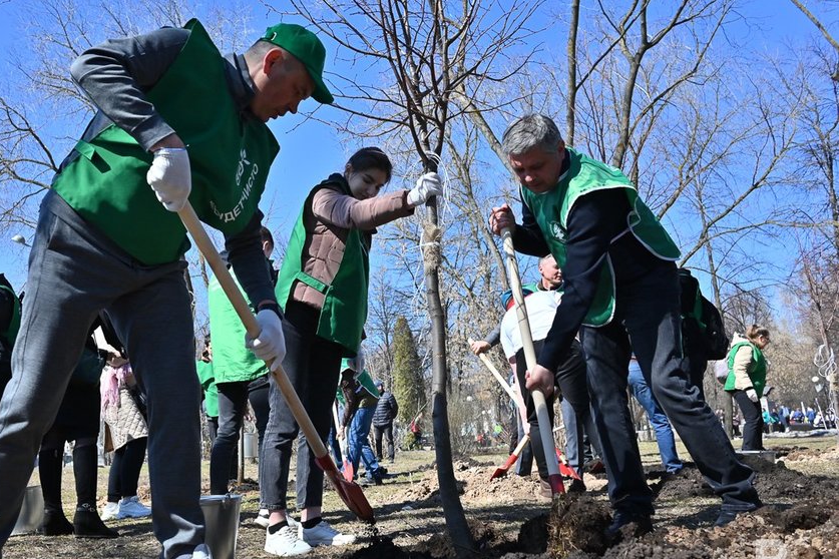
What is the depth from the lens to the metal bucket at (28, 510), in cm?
505.9
